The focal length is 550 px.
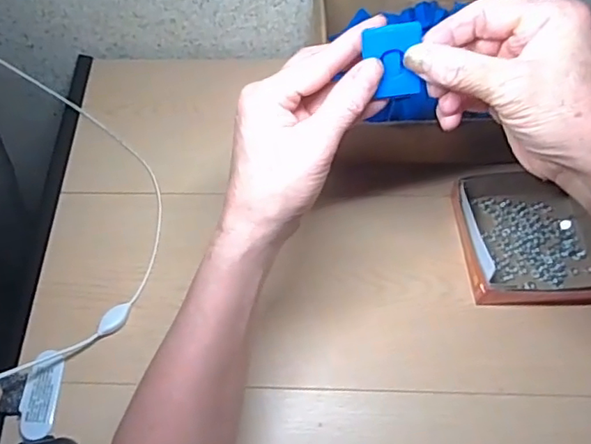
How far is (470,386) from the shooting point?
471 mm

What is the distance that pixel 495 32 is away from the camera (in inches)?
13.03

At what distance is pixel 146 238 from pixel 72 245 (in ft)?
0.240

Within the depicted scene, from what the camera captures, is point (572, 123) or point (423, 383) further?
point (423, 383)

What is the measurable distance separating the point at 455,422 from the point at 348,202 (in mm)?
216

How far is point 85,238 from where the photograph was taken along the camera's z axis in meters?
0.534

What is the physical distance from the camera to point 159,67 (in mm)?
662

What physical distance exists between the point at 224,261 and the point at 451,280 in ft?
0.879

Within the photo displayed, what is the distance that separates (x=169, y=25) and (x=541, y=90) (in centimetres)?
46.4

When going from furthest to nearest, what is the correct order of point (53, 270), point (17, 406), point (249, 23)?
point (249, 23) → point (53, 270) → point (17, 406)

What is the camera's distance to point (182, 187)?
1.849ft

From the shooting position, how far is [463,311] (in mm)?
504

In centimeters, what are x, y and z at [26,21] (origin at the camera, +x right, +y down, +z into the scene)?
(-31.7, -23.5, 63.3)

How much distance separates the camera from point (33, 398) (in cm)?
44.9

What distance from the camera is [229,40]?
2.150 feet

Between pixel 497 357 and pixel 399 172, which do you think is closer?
pixel 497 357

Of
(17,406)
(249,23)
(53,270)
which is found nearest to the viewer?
(17,406)

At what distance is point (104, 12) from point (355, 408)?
0.503 meters

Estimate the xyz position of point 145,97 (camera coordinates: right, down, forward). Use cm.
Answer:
(-17.4, -14.3, 62.9)

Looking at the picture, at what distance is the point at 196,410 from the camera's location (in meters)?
0.331

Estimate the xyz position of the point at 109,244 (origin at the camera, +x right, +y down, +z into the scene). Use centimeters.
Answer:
(-18.2, 2.2, 53.1)

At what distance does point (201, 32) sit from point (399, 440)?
1.596 ft

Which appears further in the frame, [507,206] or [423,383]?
[507,206]
